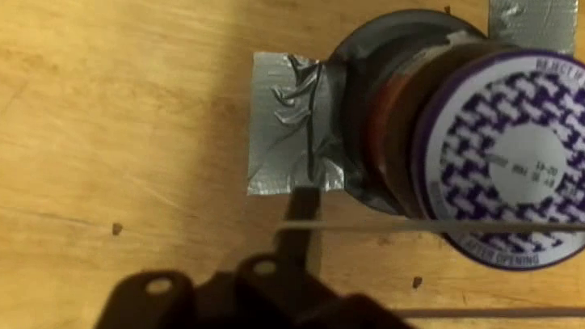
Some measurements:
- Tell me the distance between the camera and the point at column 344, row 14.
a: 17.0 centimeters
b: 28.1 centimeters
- b
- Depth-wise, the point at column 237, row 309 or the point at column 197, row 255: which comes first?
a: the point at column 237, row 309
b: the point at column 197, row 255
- a
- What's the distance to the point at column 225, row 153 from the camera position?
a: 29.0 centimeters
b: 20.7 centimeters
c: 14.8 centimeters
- a
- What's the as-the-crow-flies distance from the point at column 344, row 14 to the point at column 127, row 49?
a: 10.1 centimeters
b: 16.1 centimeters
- a
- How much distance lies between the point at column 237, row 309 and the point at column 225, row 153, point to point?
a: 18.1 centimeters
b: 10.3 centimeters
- a
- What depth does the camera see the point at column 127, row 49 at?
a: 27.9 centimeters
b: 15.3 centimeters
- a
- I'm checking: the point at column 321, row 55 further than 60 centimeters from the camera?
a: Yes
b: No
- b
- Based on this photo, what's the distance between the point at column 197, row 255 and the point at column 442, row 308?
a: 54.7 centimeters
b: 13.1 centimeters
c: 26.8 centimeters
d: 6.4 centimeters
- b
